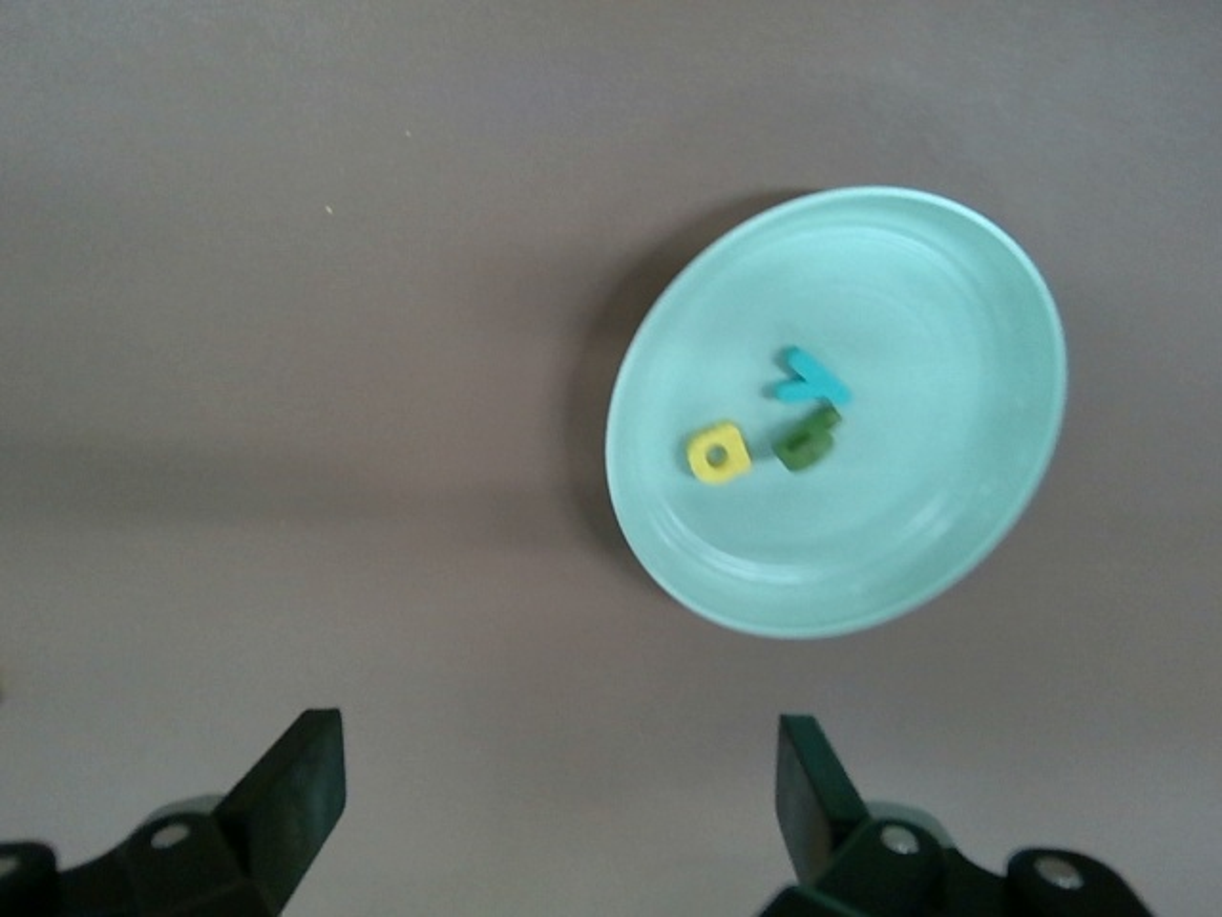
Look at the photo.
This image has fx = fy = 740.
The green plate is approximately 197 mm in width.
